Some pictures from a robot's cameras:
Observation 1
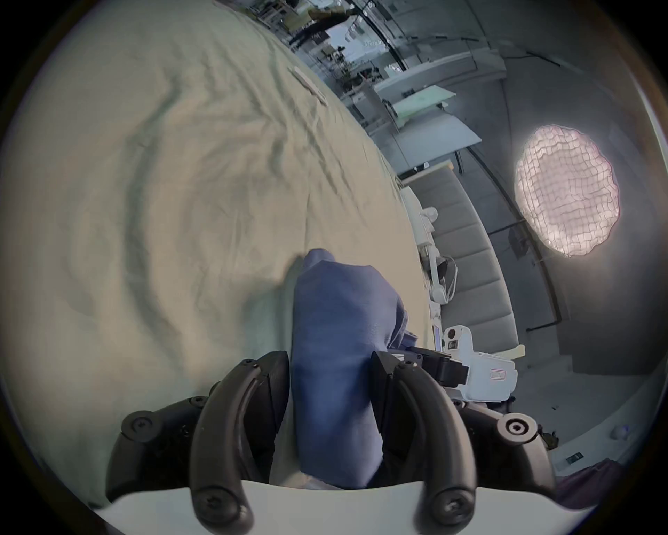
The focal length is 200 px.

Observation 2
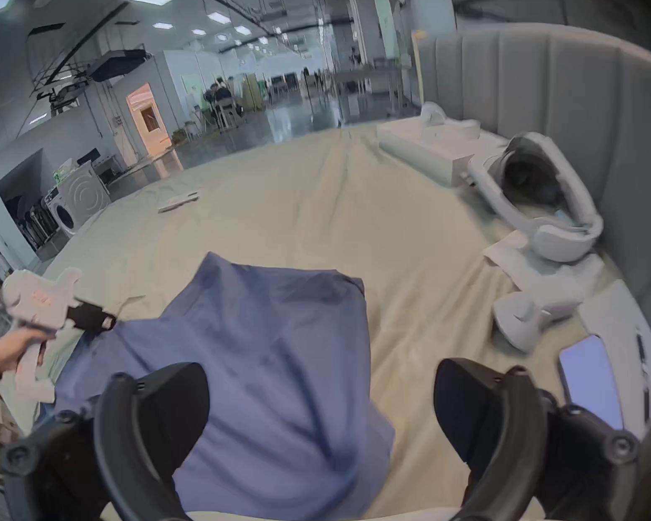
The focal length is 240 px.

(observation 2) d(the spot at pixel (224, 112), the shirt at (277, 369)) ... 629.3 cm
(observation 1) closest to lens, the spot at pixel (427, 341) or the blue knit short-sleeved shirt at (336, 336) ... The blue knit short-sleeved shirt at (336, 336)
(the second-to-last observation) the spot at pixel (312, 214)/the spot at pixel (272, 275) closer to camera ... The spot at pixel (272, 275)
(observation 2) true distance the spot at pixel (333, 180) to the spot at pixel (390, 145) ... 18.2 cm
